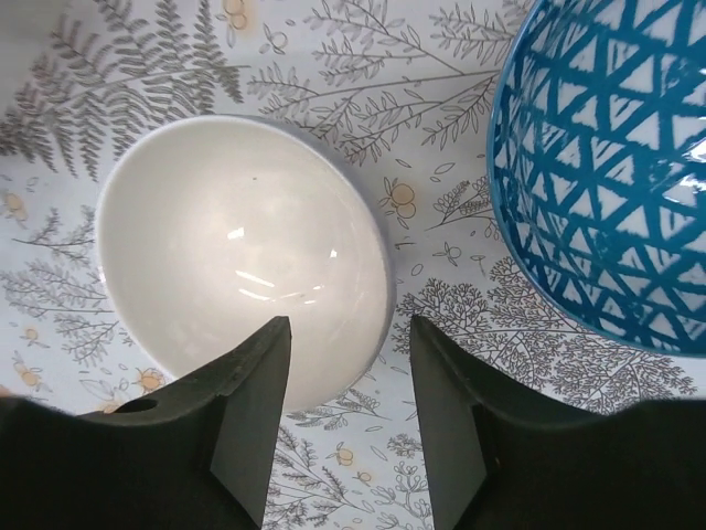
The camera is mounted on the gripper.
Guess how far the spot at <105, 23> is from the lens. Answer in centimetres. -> 19.9cm
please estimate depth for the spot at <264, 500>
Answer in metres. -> 0.109m
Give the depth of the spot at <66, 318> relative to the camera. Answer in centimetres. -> 27.7cm
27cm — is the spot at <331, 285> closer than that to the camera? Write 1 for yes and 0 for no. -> 1
